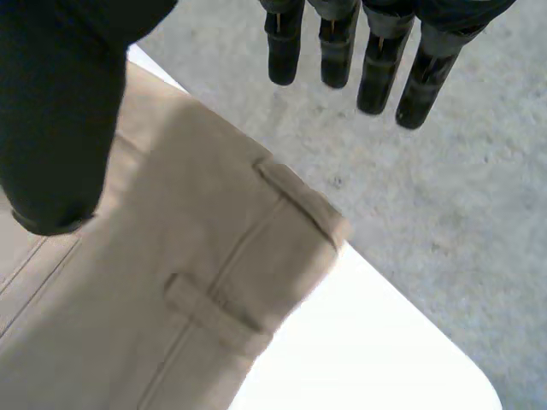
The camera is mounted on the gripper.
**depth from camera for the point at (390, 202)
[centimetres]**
59.2 centimetres

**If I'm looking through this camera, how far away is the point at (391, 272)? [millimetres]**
618 millimetres

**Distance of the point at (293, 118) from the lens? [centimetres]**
63.1 centimetres

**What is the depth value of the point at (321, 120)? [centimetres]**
61.1 centimetres

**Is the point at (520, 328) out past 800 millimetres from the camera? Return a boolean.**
false

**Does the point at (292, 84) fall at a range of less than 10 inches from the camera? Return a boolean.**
false

